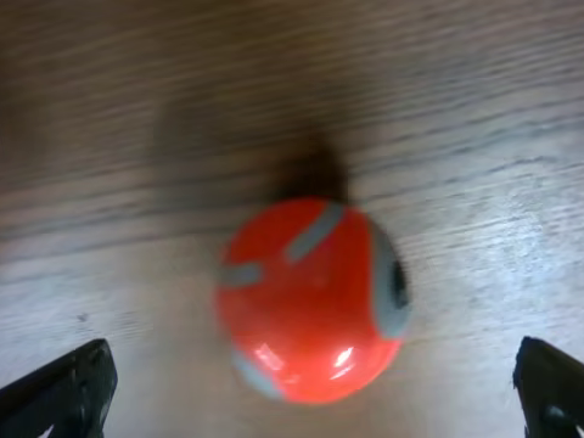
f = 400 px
Tell me the up/down offset of the red ball at column 313, row 302 relative to the end effector's line of sight in the wrist image. Answer in a sentence. Answer: Viewed through the wrist-mounted camera, the red ball at column 313, row 302 is displaced vertically from the gripper's boresight by 1.5 cm up.
My fingers vs the red ball at column 313, row 302: how far apart, left to right? Answer in a sentence. Answer: The arm's lateral step to align the jaws with the red ball at column 313, row 302 is 0.2 cm to the right.
